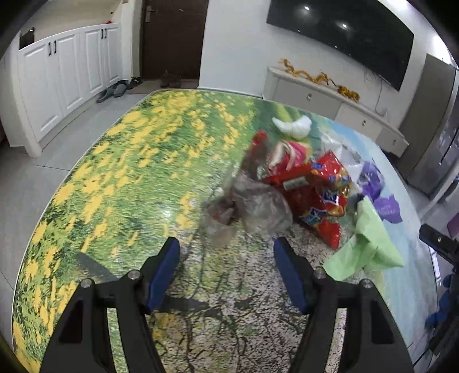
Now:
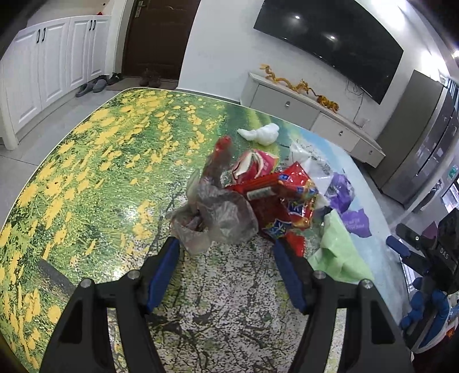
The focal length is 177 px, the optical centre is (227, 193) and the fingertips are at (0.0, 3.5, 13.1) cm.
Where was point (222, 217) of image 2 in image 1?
[257, 207]
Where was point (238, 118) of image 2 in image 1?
[268, 113]
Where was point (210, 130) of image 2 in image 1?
[243, 125]
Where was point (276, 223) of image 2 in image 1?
[311, 211]
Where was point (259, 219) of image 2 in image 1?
[294, 208]
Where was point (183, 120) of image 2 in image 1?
[216, 117]
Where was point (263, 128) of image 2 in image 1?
[297, 123]
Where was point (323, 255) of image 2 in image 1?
[357, 241]
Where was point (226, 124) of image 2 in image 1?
[257, 119]
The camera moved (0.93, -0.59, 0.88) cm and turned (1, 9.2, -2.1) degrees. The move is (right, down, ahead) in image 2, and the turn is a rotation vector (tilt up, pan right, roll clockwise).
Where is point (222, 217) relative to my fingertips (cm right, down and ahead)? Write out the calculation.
Same point in image 1: (257, 207)
Lens distortion: small
Without the rotation = (257, 207) rotated by (-1, -9.2, 2.1) degrees = (228, 210)
Disparity in y = 210 - 217 = -7 px, too small to triangulate
Depth ~ 12.6 cm
Right of the camera = (x - centre x) * depth / focal length = (222 - 227) * 12.6 / 177 = -0.4 cm
Down from the camera = (y - centre y) * depth / focal length = (217 - 193) * 12.6 / 177 = 1.7 cm
From the fingertips = (right, down, depth) - fingertips = (-0.4, 1.7, 12.6) - (0.0, 3.5, 13.1) = (-0.4, -1.8, -0.5) cm
If I closed now, would that point be between the fingertips? no
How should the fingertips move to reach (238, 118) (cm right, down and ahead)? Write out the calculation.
Same point in image 1: (268, 113)
Lens distortion: small
Without the rotation = (268, 113) rotated by (-1, -9.2, 2.1) degrees = (241, 120)
Disparity in x = 241 - 238 = 3 px, too small to triangulate
Depth ~ 31.6 cm
Right of the camera ~ 2.2 cm
Down from the camera ~ -14.4 cm
From the fingertips = (right, down, depth) - fingertips = (2.2, -14.4, 31.6) - (0.0, 3.5, 13.1) = (2.2, -17.9, 18.5) cm
If I closed now, would that point be between the fingertips? no
